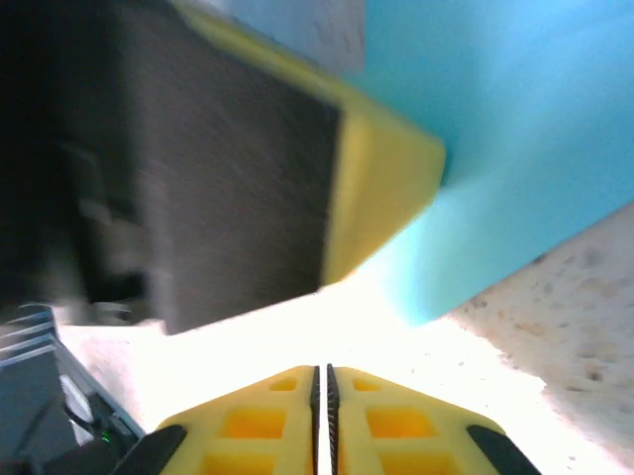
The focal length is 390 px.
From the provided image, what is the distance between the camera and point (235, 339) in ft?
0.606

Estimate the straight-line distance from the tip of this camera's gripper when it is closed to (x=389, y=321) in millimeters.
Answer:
32

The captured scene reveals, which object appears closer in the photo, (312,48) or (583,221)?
(583,221)

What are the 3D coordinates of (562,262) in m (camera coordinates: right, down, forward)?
(0.051, 0.004, 0.080)

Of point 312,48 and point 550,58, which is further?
point 312,48

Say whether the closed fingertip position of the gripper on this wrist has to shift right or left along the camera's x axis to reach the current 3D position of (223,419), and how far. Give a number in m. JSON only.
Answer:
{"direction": "left", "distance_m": 0.018}

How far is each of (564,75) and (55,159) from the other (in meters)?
0.092

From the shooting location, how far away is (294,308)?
0.483 feet

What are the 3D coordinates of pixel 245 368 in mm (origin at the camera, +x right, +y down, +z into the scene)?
(-35, 61, 184)

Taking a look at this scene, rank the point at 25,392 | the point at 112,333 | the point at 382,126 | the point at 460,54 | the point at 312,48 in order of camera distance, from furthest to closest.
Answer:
1. the point at 25,392
2. the point at 112,333
3. the point at 312,48
4. the point at 460,54
5. the point at 382,126

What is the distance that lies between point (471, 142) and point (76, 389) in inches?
24.05

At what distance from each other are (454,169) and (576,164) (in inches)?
0.98

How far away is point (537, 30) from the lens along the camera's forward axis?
75 millimetres

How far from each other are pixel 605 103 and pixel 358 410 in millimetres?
71

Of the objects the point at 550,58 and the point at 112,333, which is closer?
the point at 550,58

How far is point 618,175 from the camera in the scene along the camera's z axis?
2.78 inches

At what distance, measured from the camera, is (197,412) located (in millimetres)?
67

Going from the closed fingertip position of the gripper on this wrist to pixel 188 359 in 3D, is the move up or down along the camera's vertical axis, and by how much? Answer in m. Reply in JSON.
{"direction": "down", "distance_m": 0.036}

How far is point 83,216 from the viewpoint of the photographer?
69 mm

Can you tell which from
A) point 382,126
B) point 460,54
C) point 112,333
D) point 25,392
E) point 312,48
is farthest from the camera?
point 25,392

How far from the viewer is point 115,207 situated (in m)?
0.068

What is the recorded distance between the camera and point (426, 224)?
0.101 m

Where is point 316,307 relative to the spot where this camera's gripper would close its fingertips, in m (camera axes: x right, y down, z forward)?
(-0.002, -0.011, 0.045)

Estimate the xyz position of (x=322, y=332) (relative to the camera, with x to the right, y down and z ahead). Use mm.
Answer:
(1, 33, 139)

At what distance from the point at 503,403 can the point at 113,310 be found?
9.5 centimetres

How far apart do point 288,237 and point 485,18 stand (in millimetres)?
62

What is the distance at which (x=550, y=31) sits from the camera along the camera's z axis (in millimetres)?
73
